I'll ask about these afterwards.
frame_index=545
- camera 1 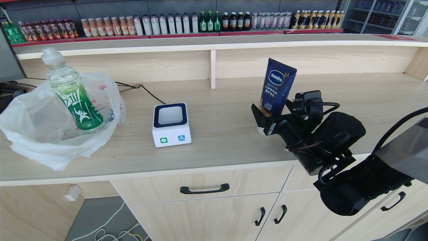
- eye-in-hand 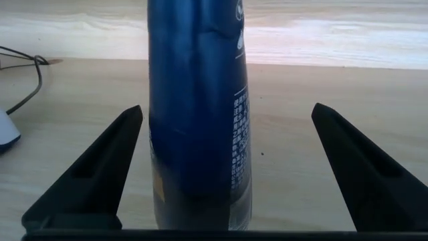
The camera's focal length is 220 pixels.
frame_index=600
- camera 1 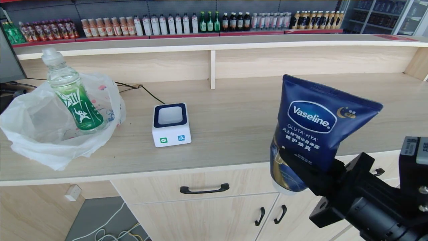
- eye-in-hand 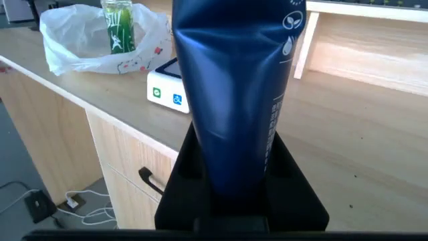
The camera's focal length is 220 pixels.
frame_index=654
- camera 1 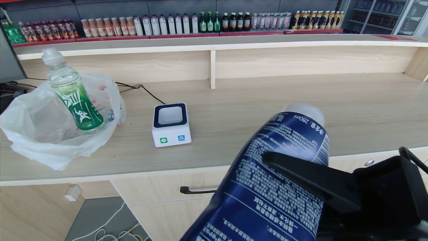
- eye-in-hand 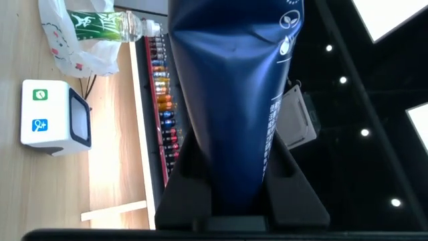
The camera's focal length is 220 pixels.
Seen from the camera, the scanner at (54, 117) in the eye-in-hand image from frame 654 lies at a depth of 0.319 meters.
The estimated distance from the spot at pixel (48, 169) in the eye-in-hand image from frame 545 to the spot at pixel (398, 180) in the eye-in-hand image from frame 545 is 0.261 meters.
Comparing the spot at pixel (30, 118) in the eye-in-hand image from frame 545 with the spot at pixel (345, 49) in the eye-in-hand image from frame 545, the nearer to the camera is the spot at pixel (30, 118) in the eye-in-hand image from frame 545.
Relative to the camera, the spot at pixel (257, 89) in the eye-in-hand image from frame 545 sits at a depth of 0.321 meters.
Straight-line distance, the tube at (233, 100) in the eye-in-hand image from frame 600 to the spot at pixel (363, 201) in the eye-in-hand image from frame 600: 0.263 meters.
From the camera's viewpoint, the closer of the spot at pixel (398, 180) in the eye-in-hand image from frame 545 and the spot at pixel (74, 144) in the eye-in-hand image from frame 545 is the spot at pixel (398, 180) in the eye-in-hand image from frame 545.
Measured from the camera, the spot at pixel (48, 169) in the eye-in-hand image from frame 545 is 0.210 meters away.
